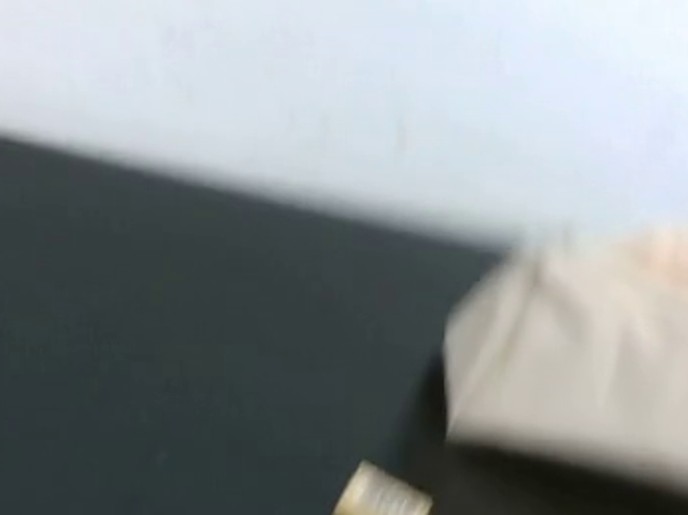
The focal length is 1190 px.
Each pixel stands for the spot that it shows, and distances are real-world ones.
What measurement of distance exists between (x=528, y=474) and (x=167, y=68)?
0.884 feet

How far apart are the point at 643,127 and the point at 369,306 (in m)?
0.193

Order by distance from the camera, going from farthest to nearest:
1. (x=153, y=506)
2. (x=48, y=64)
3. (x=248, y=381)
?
(x=48, y=64) > (x=248, y=381) > (x=153, y=506)

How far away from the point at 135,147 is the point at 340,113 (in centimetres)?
10.8

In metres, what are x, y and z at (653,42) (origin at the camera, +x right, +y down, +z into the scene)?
(0.161, -0.112, 0.635)

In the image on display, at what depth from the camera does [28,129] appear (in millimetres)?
617

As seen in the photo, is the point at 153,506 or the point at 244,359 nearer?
the point at 153,506

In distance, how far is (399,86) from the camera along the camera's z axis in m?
0.633

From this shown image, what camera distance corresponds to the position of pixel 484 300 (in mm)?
526

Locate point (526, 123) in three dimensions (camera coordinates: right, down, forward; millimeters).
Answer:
(99, -72, 655)

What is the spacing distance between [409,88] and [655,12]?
0.429ft

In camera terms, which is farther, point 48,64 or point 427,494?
point 48,64

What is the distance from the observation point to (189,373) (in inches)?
19.82

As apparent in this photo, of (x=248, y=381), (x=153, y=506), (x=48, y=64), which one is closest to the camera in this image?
(x=153, y=506)

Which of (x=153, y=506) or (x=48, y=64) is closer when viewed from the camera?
(x=153, y=506)

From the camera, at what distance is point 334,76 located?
0.626 meters

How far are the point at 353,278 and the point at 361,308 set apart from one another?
0.92 inches

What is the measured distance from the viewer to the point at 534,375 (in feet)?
1.657

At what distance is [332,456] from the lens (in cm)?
49.4

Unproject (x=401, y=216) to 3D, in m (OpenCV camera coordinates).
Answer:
(0.033, -0.023, 0.679)

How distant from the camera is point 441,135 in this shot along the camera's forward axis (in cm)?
65.4

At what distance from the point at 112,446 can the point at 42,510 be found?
4.3 centimetres

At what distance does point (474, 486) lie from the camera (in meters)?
0.511
